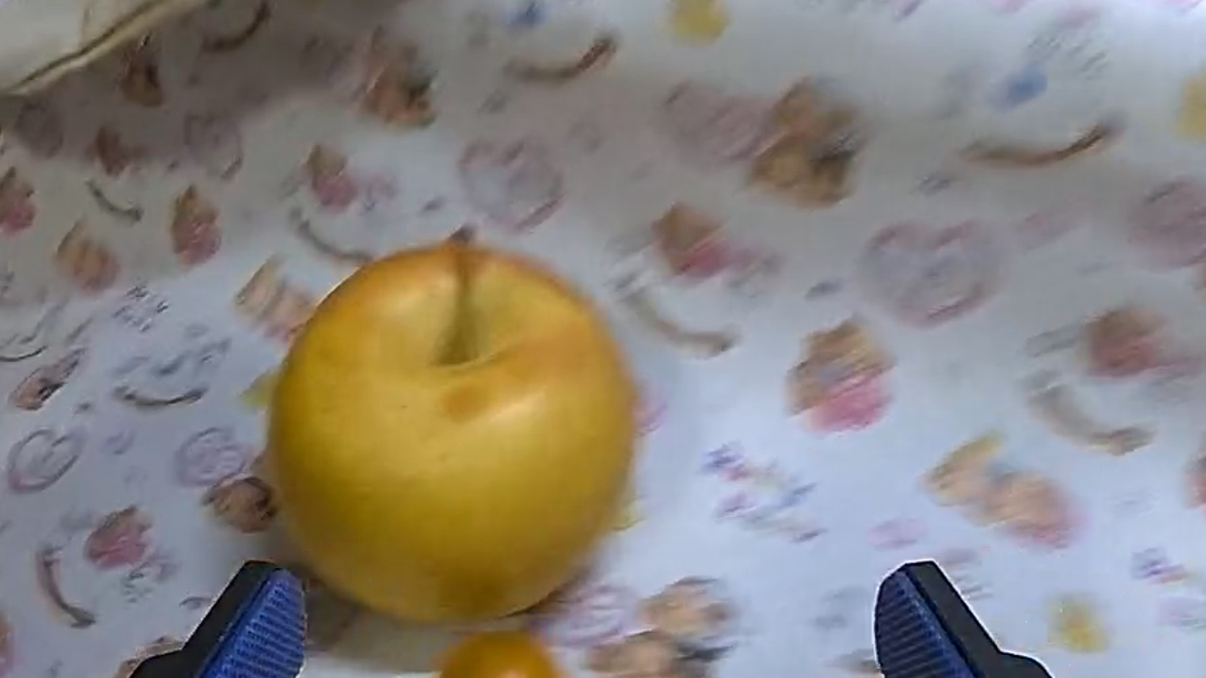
(1) Please state where the big yellow apple is relative to the camera as three numbers (x, y, z) in inches, using axes x right, y up, z backward.
Solution: (-1.1, -0.6, -6.4)
